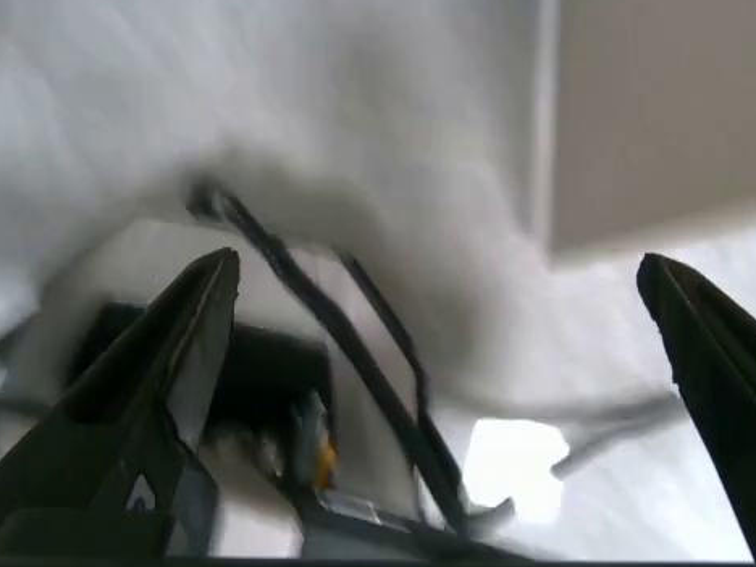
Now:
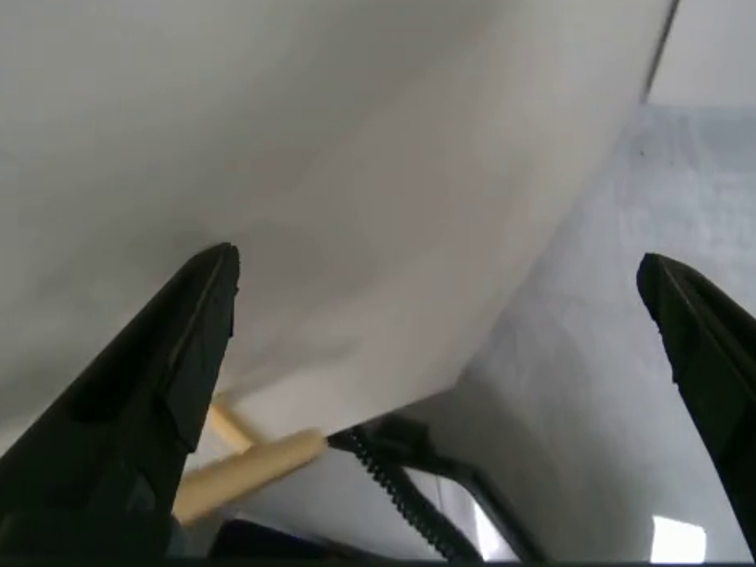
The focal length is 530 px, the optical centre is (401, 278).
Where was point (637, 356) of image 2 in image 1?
[533, 203]
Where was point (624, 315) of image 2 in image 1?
[525, 167]
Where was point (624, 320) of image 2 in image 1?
[524, 172]
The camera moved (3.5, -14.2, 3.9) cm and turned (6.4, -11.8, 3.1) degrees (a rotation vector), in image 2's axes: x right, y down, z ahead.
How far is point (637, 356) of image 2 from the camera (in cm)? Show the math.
In image 1: (533, 203)
Lens distortion: small
With the camera's turn undone = (533, 203) rotated by (-6.4, 11.8, -3.1) degrees = (652, 249)
Disparity in y = 249 - 356 = -107 px
Pixels from centre = 249 - 278 = -29 px
Depth = (focal length * move down - pixels from centre * move ahead) / disparity = (530 * (-14.2) - (-29) * 3.9) / (-107) = (-7526 - (-113.1)) / (-107) = -7412.9 / (-107) = 69.3 cm
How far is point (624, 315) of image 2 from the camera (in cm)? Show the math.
In image 1: (525, 167)
Lens distortion: small
With the camera's turn undone = (525, 167) rotated by (-6.4, 11.8, -3.1) degrees = (639, 212)
Disparity in y = 212 - 315 = -103 px
Pixels from centre = 212 - 278 = -66 px
Depth = (focal length * move down - pixels from centre * move ahead) / disparity = (530 * (-14.2) - (-66) * 3.9) / (-103) = (-7526 - (-257.4)) / (-103) = -7268.6 / (-103) = 70.6 cm
